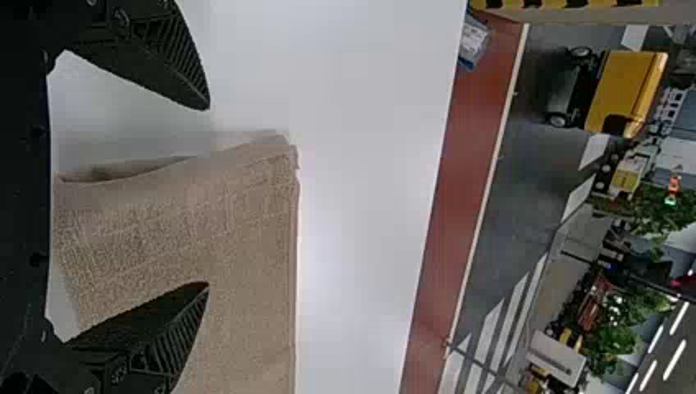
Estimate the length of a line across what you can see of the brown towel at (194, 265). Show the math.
Real size ≈ 17.3 cm
Opposite edges: (61, 265), (294, 265)
Size in pixels = 294 - 61 = 233 px
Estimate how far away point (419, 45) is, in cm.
38.1
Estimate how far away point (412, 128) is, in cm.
42.2
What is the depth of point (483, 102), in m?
2.43
